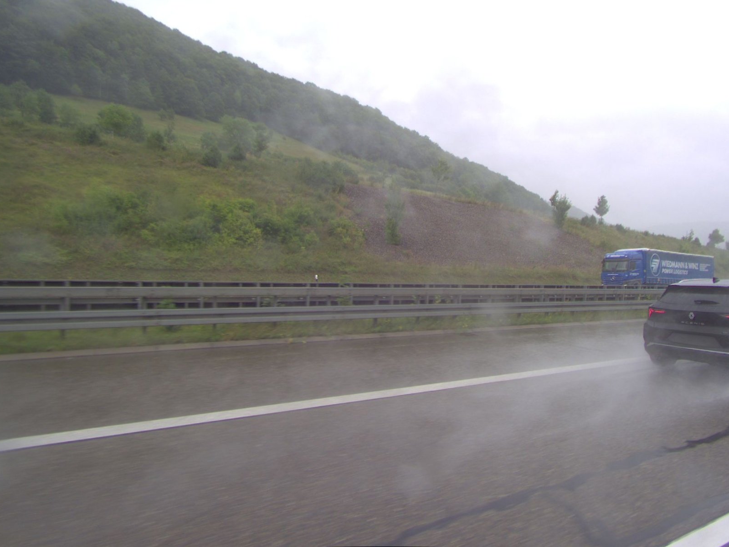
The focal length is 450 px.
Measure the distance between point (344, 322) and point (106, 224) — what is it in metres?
27.4

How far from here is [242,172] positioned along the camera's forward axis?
164 feet

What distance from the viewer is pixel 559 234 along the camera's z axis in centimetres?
6717

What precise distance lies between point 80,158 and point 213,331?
4097 cm

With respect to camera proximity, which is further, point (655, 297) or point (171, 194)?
point (171, 194)

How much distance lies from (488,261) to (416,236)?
7.95m

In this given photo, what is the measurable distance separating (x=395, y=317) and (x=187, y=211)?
28.1 metres

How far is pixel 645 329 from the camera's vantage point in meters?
6.01

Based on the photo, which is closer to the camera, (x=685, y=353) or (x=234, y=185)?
(x=685, y=353)

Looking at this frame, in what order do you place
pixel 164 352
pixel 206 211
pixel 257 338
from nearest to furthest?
pixel 164 352
pixel 257 338
pixel 206 211

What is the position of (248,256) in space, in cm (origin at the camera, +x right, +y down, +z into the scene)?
(-851, -118, 3354)

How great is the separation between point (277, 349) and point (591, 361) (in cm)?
641

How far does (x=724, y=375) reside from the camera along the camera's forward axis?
5.40 m

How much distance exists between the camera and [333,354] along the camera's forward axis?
10746mm

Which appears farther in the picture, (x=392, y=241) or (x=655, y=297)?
(x=392, y=241)

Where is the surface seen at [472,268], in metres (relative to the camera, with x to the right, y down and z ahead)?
(10.58, -0.45, 43.36)

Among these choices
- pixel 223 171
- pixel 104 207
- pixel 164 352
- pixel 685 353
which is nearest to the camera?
pixel 685 353

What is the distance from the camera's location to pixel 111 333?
8.74 m

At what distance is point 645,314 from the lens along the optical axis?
6025 millimetres

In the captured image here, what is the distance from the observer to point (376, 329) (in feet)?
36.8

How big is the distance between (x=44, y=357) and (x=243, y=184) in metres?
40.4

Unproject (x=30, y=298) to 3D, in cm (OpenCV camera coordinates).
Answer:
(-704, 52, 983)

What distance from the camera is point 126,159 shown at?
4453 centimetres
